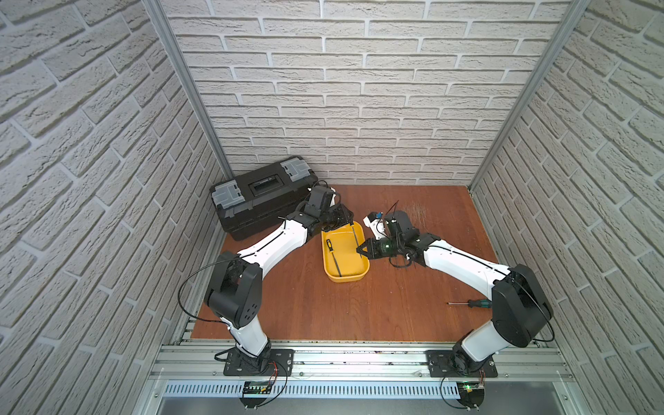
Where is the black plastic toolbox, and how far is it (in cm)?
(256, 203), 94.1 cm
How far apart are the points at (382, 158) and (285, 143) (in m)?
0.439
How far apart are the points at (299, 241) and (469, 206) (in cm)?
89.1
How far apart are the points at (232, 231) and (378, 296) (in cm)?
58.8
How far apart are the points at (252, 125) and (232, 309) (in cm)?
77.6
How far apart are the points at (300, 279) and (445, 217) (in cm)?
68.0
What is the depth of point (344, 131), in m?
1.044
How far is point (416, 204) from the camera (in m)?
1.163
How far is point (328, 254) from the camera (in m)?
0.991
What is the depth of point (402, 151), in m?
1.125
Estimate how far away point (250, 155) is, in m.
1.142
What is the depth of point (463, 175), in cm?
122.5
